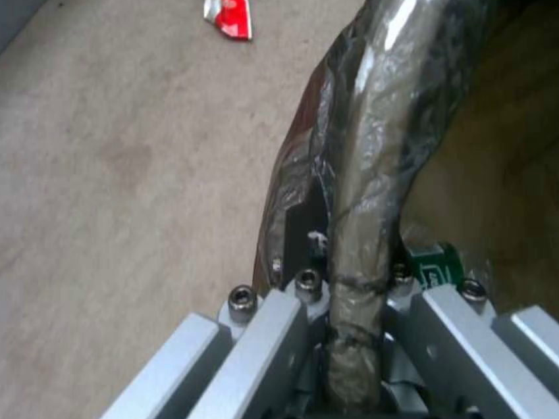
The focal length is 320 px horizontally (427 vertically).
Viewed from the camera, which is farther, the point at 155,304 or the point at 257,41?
the point at 257,41

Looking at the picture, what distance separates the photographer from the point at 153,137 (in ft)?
1.78

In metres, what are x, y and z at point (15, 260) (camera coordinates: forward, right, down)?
(0.427, -0.350, 0.051)

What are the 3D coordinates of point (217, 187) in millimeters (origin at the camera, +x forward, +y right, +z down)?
(502, -97, -26)

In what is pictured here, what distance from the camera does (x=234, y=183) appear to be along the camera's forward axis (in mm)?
505

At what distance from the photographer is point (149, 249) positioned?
0.45 metres

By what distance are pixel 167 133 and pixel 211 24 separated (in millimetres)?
264

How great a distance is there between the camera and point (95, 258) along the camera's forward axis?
439 millimetres

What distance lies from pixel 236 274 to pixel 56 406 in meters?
0.23

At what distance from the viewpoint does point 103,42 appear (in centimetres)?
65.0

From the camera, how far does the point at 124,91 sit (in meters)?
0.59

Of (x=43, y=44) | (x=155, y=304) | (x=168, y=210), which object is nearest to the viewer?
(x=155, y=304)

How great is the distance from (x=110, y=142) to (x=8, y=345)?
258 millimetres

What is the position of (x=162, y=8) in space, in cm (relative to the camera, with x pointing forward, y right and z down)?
(72.0, -26.6, -34.5)

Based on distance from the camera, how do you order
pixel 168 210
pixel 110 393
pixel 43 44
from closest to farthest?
pixel 110 393, pixel 168 210, pixel 43 44

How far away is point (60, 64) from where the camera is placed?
60.9 centimetres

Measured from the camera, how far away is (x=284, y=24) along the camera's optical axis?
725 mm

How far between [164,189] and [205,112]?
0.456 ft

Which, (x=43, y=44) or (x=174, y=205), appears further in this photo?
(x=43, y=44)

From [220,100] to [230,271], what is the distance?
26.9 cm

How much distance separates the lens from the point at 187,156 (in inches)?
20.81

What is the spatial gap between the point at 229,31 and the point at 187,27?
98 millimetres

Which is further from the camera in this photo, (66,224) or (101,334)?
(66,224)
